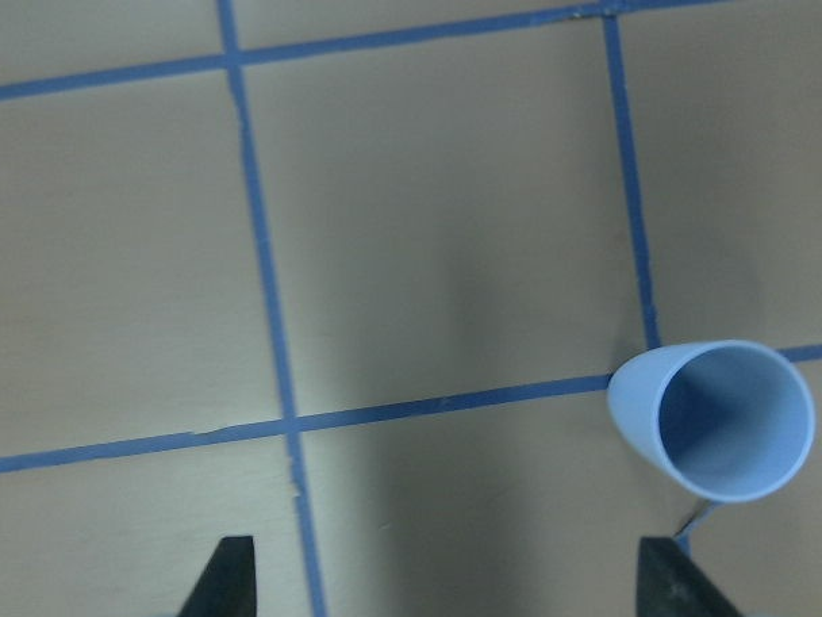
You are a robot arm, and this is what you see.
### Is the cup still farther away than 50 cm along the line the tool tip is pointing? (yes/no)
no

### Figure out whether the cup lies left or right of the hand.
right

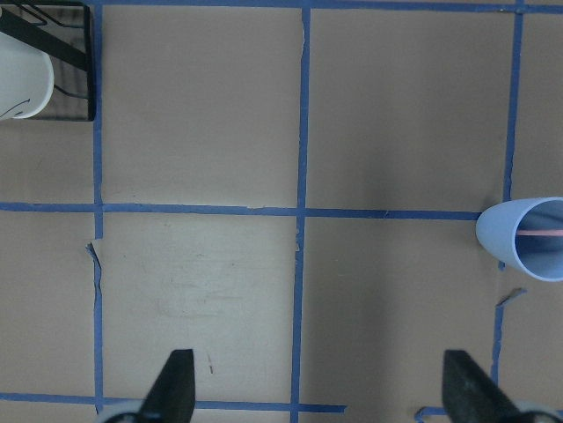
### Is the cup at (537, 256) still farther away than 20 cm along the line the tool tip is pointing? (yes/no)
yes

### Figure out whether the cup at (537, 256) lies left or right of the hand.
right

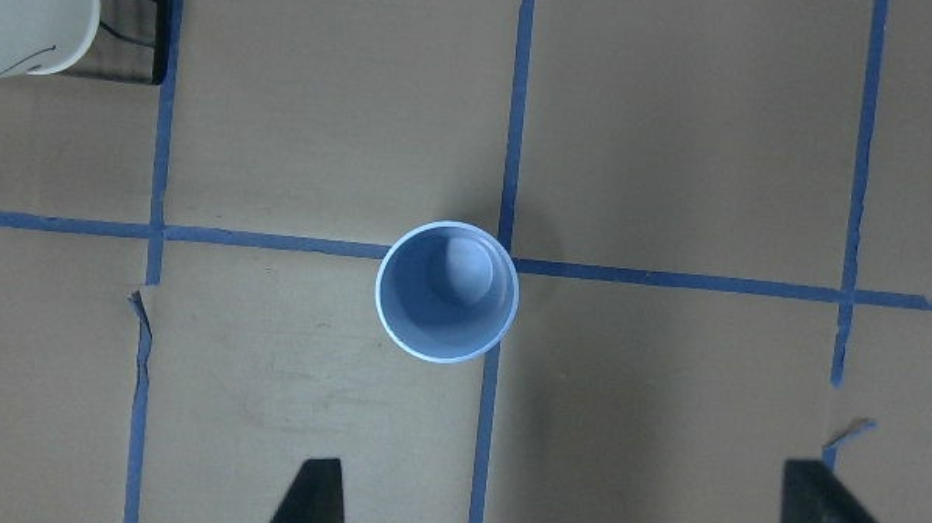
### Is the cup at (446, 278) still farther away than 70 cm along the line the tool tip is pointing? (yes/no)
no

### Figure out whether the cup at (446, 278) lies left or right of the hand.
left

